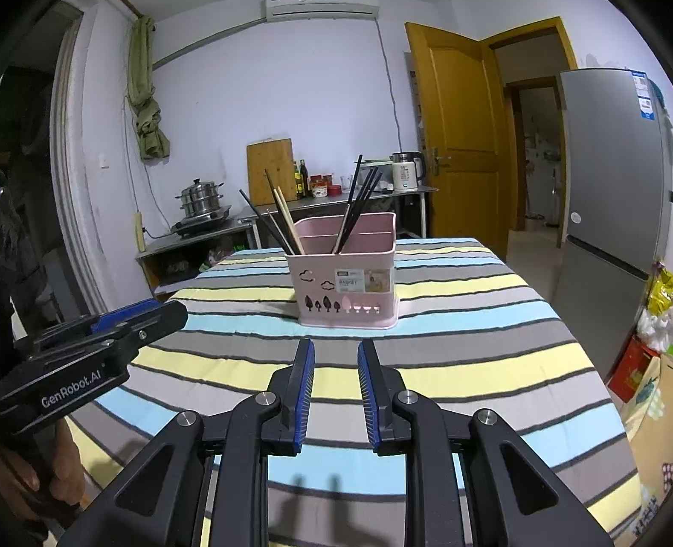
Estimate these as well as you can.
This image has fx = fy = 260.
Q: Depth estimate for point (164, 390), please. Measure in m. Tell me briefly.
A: About 0.27 metres.
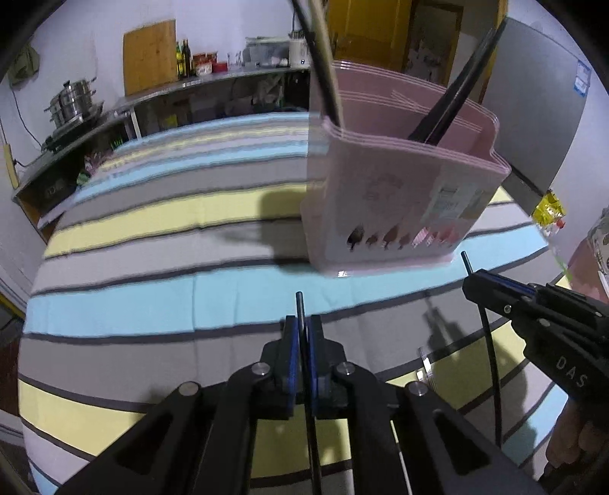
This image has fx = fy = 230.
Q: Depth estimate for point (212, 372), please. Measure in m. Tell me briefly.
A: About 0.13 metres.
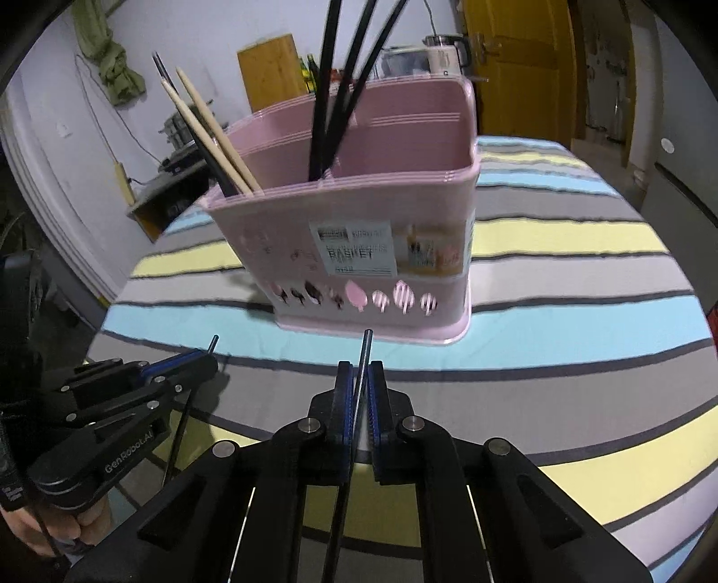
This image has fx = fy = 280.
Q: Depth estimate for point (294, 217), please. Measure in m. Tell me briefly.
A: About 0.12 metres.
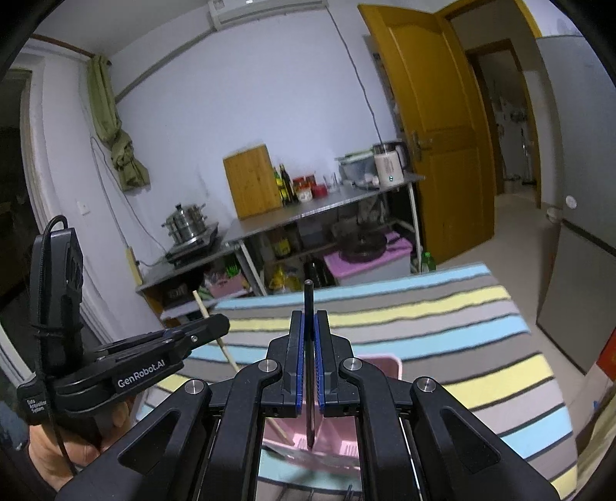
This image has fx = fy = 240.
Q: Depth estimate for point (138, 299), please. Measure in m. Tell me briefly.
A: About 1.17 metres.
